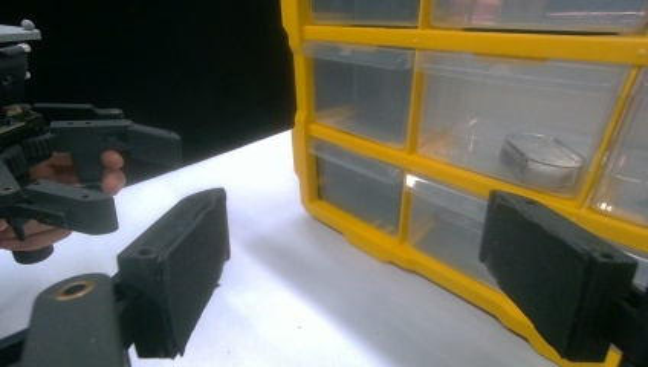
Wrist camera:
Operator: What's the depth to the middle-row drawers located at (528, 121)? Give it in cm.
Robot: 21
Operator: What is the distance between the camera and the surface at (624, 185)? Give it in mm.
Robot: 184
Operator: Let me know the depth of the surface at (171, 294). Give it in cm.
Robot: 6
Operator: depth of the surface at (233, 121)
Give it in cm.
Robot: 59
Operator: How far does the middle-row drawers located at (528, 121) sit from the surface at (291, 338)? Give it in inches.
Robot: 9
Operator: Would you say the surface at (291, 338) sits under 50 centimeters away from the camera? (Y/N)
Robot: Y
